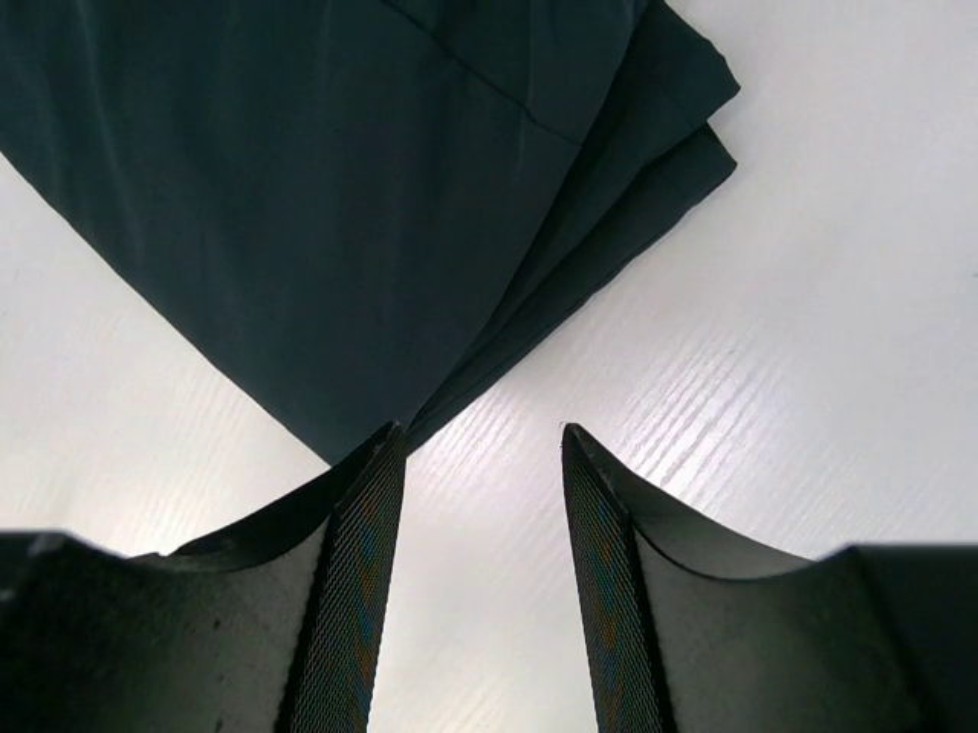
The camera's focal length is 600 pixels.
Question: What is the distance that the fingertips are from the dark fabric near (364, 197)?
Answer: Around 127 millimeters to the dark fabric near (364, 197).

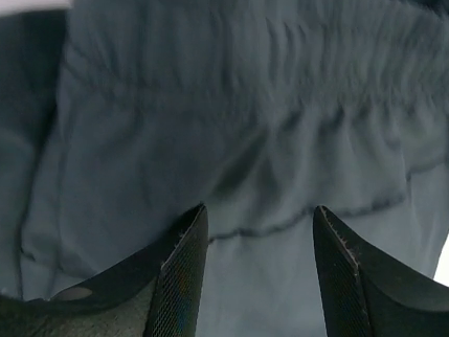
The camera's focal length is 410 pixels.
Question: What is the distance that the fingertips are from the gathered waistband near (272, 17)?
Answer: Around 68 millimeters to the gathered waistband near (272, 17).

